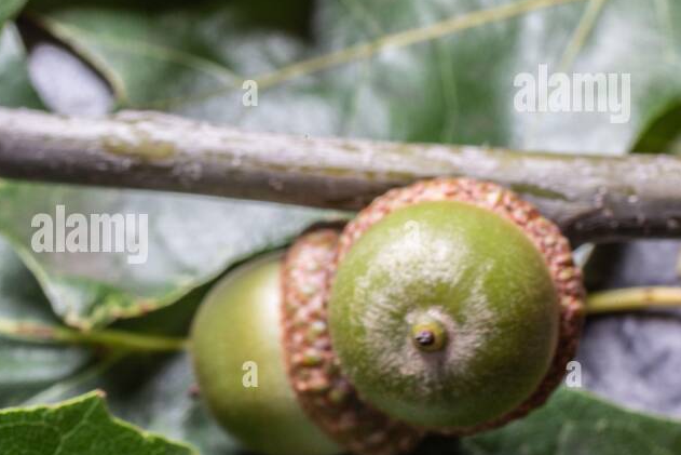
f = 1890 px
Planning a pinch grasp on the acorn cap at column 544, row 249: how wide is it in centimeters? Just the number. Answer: 1.9
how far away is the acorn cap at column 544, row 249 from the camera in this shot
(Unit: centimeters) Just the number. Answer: 14.1
